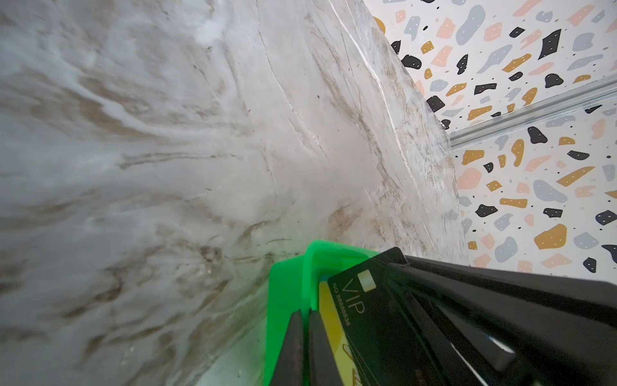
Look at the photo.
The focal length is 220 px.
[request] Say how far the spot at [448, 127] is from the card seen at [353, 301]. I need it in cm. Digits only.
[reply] 66.6
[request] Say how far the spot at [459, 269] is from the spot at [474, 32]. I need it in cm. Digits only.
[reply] 47.6
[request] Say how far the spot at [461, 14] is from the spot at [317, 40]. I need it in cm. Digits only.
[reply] 32.1
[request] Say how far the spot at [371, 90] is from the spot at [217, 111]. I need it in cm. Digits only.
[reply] 23.1
